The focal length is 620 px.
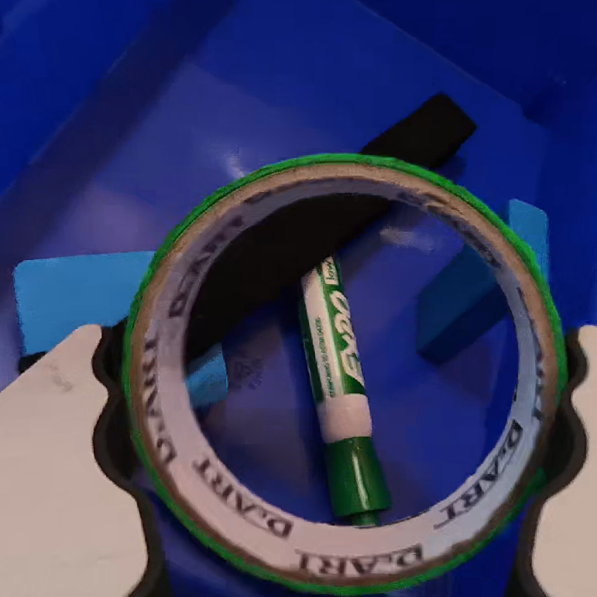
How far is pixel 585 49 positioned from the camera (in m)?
0.296

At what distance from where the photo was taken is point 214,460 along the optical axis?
13.2 cm

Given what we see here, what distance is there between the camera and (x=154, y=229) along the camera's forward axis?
222mm

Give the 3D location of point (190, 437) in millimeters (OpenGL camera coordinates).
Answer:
(-22, -30, -130)

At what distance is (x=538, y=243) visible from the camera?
0.196 metres

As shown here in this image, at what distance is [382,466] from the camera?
0.207m

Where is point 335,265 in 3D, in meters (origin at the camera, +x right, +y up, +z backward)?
(0.014, 0.010, -0.216)

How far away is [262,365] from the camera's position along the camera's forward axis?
0.688 ft

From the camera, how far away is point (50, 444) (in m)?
0.092

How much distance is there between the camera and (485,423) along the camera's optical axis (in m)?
0.229

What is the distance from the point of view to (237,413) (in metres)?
0.199

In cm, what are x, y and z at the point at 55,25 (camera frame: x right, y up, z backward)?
(-7.1, 7.9, -20.0)
